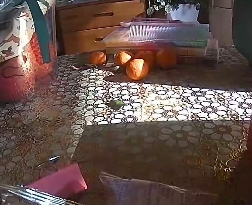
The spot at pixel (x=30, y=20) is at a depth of 39.3 cm.
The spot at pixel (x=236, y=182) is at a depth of 21.9 cm.
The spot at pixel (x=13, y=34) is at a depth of 38.1 cm.
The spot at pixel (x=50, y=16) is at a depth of 43.9 cm.
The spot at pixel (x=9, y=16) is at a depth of 38.1 cm.
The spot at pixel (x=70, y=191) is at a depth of 22.0 cm.
